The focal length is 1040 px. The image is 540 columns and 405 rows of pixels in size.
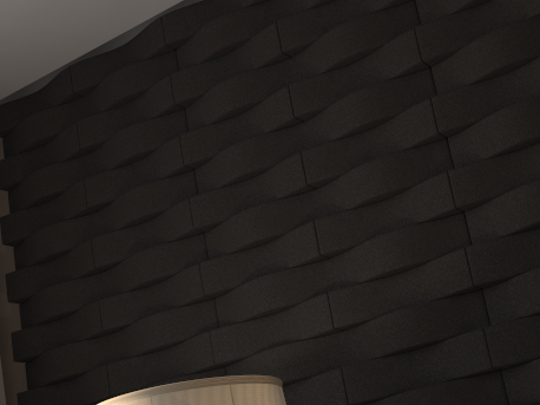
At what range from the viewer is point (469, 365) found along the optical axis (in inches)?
96.2

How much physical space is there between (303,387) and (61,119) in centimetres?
130

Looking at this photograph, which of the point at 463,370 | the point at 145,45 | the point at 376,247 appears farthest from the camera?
the point at 145,45

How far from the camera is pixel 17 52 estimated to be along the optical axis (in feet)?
10.8

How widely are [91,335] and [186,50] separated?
920 millimetres

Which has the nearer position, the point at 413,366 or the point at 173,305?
the point at 413,366

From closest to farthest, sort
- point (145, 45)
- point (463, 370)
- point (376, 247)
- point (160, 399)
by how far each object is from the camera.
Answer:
point (160, 399), point (463, 370), point (376, 247), point (145, 45)

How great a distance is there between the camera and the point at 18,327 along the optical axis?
3483 mm

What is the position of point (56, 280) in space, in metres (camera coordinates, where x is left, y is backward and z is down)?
(0.69, -3.34, 0.25)

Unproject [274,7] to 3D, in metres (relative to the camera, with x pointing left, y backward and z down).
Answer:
(-0.01, -3.02, -0.56)

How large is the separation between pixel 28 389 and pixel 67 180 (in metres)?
0.69

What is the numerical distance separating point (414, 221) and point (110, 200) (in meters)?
1.06

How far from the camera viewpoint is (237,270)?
2.91 metres

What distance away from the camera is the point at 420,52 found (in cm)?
267

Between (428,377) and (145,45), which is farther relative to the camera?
(145,45)

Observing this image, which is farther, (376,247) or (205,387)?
(376,247)

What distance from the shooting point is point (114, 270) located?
126 inches

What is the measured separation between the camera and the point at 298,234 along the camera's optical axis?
2.79 metres

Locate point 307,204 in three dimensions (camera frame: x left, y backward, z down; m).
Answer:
(-0.10, -2.83, 0.01)

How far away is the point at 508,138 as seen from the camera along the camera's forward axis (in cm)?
248

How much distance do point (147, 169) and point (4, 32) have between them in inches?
23.5

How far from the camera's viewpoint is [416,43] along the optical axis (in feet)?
8.77

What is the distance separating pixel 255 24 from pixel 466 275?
40.1 inches
